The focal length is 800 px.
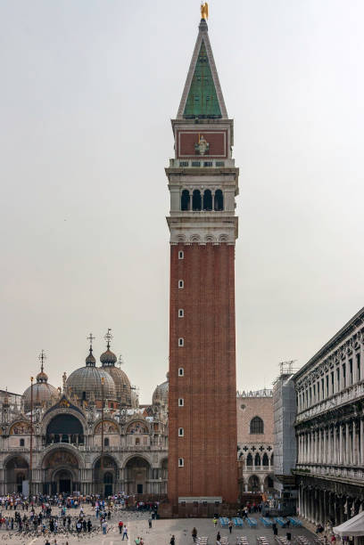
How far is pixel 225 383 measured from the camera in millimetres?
76812

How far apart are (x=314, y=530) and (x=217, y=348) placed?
25.2 meters

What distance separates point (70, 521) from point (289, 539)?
87.4 feet

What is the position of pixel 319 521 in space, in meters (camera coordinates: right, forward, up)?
(9.33, 54.25, -16.88)

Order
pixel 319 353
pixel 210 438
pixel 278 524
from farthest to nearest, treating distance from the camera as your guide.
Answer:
pixel 210 438, pixel 278 524, pixel 319 353

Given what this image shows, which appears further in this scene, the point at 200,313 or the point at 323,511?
the point at 200,313

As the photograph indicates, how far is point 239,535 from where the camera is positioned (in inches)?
2295

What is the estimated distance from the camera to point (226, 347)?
3046 inches

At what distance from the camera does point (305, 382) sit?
61375mm

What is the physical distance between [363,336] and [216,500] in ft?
130

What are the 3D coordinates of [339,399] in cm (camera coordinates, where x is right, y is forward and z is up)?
(878, 4469, -709)

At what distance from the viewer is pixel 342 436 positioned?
141 feet

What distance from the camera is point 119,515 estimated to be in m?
77.8

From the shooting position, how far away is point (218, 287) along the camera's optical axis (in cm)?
7856

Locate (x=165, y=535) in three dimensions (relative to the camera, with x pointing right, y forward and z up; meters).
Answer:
(-1.21, 58.94, -19.39)

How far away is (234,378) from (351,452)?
36751 mm

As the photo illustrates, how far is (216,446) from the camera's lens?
247 ft

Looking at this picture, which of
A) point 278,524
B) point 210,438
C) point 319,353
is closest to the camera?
point 319,353

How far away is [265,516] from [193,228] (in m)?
28.2

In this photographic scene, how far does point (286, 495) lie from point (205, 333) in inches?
690

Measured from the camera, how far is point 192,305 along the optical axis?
7819cm

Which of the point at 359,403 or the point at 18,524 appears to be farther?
the point at 18,524

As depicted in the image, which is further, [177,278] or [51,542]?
[177,278]
